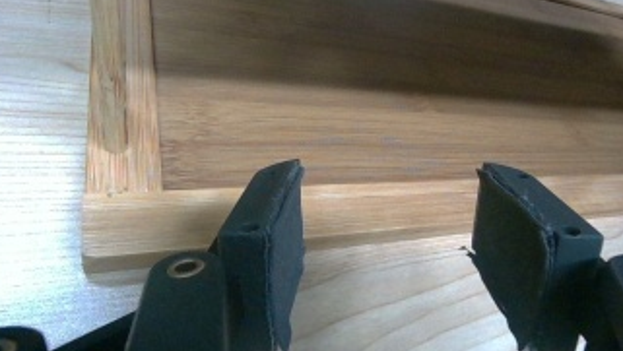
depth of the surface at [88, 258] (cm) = 11.4
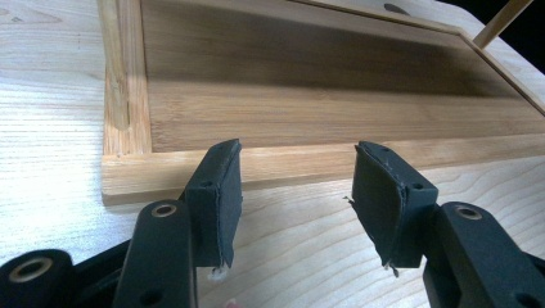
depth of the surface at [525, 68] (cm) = 43.0
